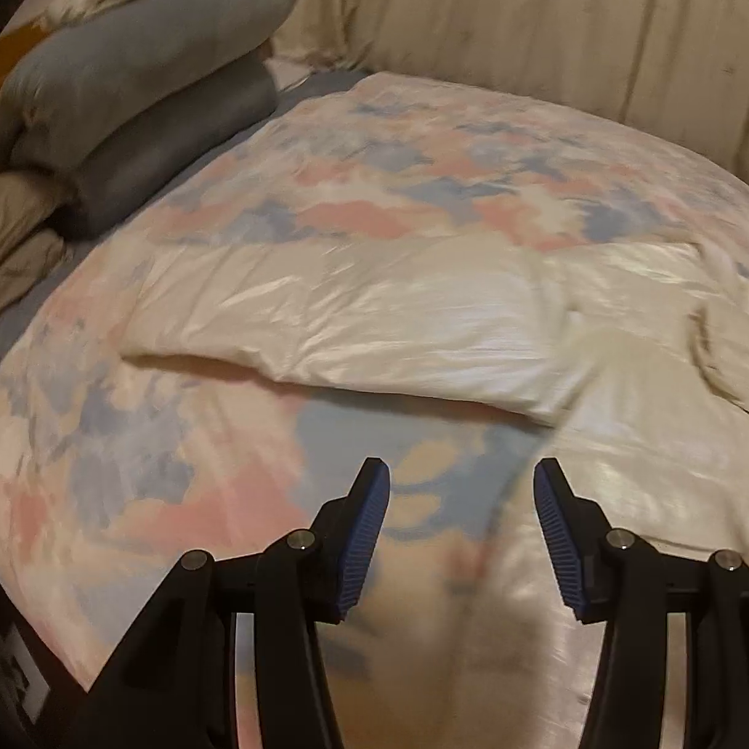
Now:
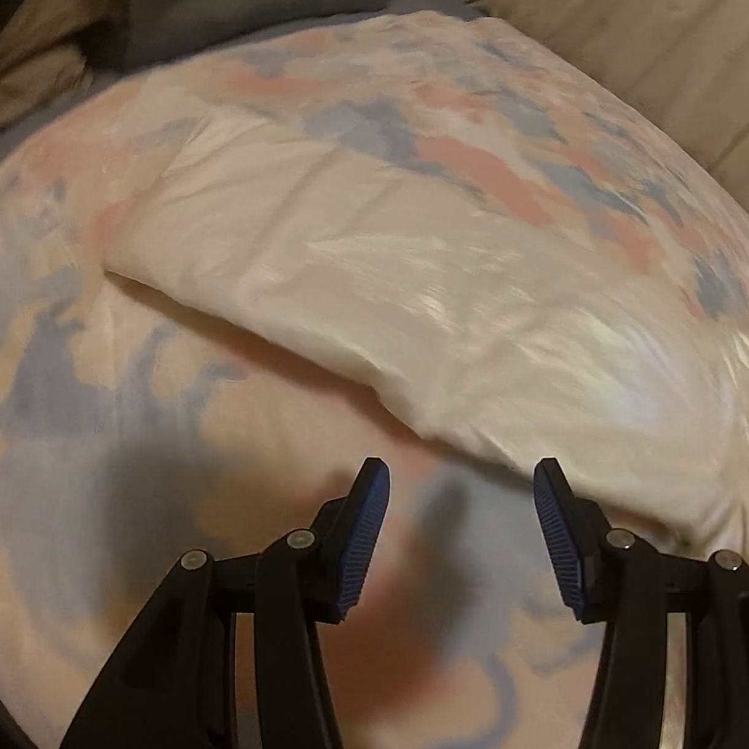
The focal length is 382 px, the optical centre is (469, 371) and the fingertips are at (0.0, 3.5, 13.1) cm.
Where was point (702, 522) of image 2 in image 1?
[544, 398]
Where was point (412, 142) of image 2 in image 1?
[291, 220]
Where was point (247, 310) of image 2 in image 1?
[187, 344]
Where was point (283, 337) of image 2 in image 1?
[205, 351]
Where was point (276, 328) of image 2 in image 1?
[202, 348]
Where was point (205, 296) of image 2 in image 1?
[168, 346]
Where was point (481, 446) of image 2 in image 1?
[312, 378]
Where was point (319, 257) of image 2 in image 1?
[222, 309]
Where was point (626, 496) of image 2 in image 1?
[427, 387]
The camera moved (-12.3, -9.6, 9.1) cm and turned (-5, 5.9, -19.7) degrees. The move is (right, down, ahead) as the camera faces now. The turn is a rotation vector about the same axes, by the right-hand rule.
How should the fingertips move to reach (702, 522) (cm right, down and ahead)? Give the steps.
Same point in image 1: (544, 398)
Lens distortion: too large to triangulate
Depth by eye ≈ 19.8 cm
Right of the camera ≈ 15.0 cm
Down from the camera ≈ 9.7 cm
From the fingertips = (right, down, depth) - fingertips = (15.0, 9.7, 19.8) - (0.0, 3.5, 13.1) = (15.0, 6.2, 6.7) cm
Between the fingers? no
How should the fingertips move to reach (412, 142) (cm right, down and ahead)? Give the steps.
Same point in image 1: (291, 220)
Lens distortion: too large to triangulate
Depth by eye ≈ 27.0 cm
Right of the camera ≈ -4.6 cm
Down from the camera ≈ -18.8 cm
From the fingertips = (right, down, depth) - fingertips = (-4.6, -18.8, 27.0) - (0.0, 3.5, 13.1) = (-4.6, -22.3, 13.9) cm
Between the fingers? no
